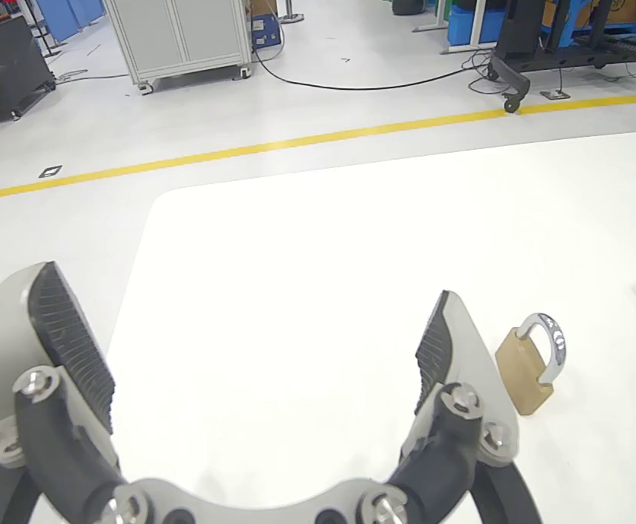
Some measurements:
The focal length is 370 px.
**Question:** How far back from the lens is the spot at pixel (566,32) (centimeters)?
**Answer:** It's roughly 232.4 centimeters from the lens.

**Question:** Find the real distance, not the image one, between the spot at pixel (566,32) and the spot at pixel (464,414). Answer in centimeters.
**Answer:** Looks like 302.5 centimeters.

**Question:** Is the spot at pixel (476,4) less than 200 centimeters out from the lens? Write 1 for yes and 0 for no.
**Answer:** 0

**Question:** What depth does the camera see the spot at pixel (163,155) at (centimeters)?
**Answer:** About 199.7 centimeters from the camera.

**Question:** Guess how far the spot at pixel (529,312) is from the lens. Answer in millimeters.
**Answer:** 299 millimeters.

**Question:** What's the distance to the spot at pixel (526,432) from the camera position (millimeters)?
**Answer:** It's 235 millimeters away.

